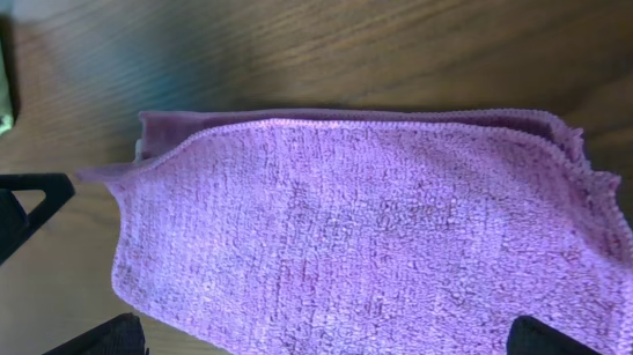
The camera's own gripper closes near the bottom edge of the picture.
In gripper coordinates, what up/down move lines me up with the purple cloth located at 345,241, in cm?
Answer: Go 2.9 centimetres down.
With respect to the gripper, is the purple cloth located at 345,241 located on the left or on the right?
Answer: My answer: right.
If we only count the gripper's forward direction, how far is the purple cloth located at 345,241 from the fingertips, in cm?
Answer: Approximately 10.3 centimetres.
